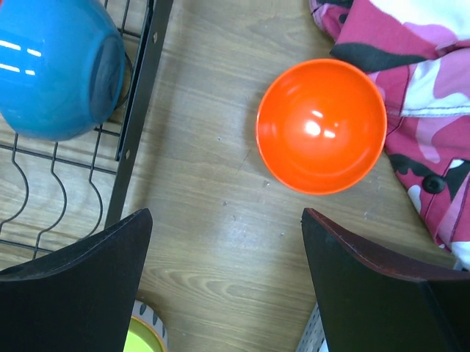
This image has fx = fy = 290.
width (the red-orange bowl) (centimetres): 11
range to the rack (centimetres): 23
